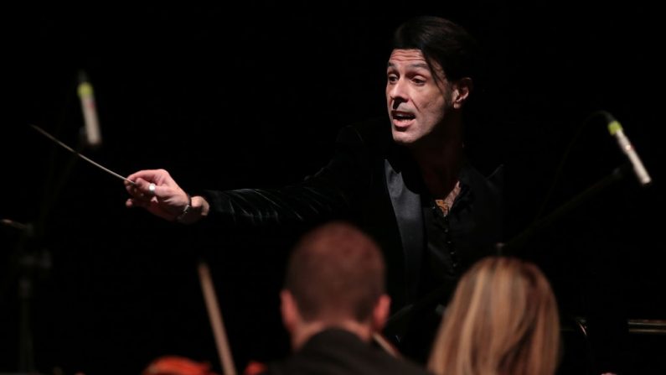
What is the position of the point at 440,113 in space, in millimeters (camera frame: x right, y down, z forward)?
(374, -257, 8008)

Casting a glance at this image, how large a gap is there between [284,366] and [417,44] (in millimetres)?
3919

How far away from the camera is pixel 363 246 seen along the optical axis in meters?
4.64

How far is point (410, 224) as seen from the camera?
7.97 metres

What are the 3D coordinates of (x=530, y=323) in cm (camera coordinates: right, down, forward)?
(45, 31, 525)

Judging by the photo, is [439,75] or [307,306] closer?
[307,306]

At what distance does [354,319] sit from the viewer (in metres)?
4.46

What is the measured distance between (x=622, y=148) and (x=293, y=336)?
189cm

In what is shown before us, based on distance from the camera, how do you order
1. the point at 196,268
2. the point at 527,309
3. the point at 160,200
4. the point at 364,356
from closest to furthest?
the point at 364,356
the point at 527,309
the point at 160,200
the point at 196,268

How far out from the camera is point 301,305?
4.46m

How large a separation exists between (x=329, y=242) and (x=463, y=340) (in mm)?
648

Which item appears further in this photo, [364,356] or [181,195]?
[181,195]

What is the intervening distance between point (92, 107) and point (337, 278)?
790 mm

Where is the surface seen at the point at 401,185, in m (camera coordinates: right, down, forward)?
(0.24, -0.01, 8.10)

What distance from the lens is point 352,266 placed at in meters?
4.54

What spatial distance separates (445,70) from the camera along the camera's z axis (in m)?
8.05

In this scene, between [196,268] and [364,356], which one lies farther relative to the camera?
[196,268]

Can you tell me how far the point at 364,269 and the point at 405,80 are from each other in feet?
11.3

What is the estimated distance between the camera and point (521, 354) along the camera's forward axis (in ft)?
17.1

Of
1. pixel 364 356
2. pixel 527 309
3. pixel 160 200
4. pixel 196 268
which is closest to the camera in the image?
pixel 364 356

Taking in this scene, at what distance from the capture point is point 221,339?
4422 mm

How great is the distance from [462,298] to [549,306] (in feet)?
0.74

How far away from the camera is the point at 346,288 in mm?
4461
